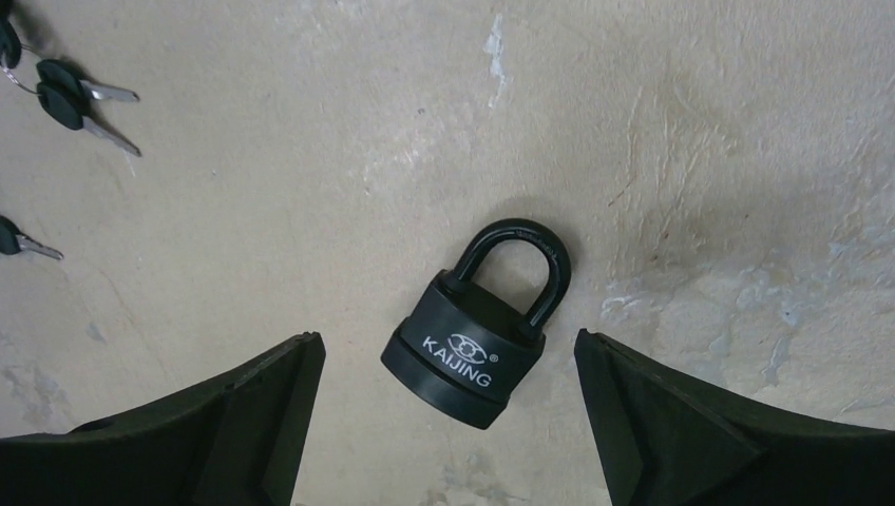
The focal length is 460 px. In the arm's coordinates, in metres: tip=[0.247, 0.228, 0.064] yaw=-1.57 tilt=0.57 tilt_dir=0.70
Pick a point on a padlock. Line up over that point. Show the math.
Padlock: pixel (464, 348)
Where the gripper would land: (492, 286)
Gap right in the image ≈ -0.005 m
Gap up in the image ≈ -0.021 m
Image right, in the arm's axes = (cos(yaw), sin(yaw)) = (cos(-1.57), sin(-1.57)) = (0.001, -1.000)
Image up, in the arm's axes = (-sin(yaw), cos(yaw)) = (1.000, 0.001)
Move = gap right × image right + gap up × image up = -0.005 × (0.001, -1.000) + (-0.021) × (1.000, 0.001) = (-0.021, 0.005) m
Goal = tip + move = (0.247, 0.228) + (-0.021, 0.005) = (0.226, 0.233) m
Length of the move = √((-0.021)² + 0.005²) = 0.022 m
Lined up already (within 0.02 m)? 0.022 ≥ 0.02, so no
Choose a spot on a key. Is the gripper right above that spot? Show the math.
Key: pixel (63, 105)
Where the gripper would land: (492, 286)
Gap right in the image ≈ -0.222 m
Gap up in the image ≈ 0.066 m
Image right, in the arm's axes = (cos(yaw), sin(yaw)) = (cos(-1.57), sin(-1.57)) = (0.001, -1.000)
Image up, in the arm's axes = (-sin(yaw), cos(yaw)) = (1.000, 0.001)
Move = gap right × image right + gap up × image up = -0.222 × (0.001, -1.000) + 0.066 × (1.000, 0.001) = (0.066, 0.222) m
Goal = tip + move = (0.247, 0.228) + (0.066, 0.222) = (0.313, 0.450) m
Length of the move = √(0.066² + 0.222²) = 0.232 m
Lined up (within 0.02 m)? 0.232 ≥ 0.02, so no
